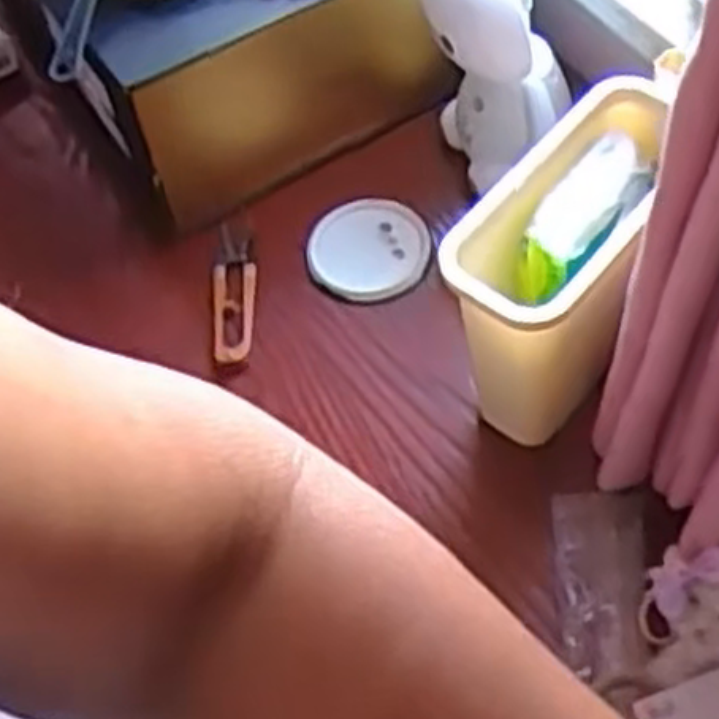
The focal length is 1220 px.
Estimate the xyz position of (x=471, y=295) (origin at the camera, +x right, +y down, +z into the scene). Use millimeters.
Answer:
(49, -28, 533)

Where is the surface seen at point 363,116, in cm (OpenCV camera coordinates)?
(0.2, -15.8, 78.7)

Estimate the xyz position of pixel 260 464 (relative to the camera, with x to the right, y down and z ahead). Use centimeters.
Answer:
(-2.3, 2.4, 30.2)

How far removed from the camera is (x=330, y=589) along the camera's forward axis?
29.5cm

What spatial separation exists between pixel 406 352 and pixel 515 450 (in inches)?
3.22

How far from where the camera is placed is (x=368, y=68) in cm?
74.5

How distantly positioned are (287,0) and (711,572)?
385 millimetres

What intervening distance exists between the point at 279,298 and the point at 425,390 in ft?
0.356

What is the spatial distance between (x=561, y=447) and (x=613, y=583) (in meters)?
0.077

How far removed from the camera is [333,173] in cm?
77.0

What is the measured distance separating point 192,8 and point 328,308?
0.616ft

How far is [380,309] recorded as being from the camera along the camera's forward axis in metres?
0.702

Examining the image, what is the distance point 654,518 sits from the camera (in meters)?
0.608

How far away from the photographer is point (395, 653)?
294mm

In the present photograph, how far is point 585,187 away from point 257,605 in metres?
0.351

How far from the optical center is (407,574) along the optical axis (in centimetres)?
30.1

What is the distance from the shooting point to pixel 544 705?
0.300 m

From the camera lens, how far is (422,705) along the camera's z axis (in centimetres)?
29.2
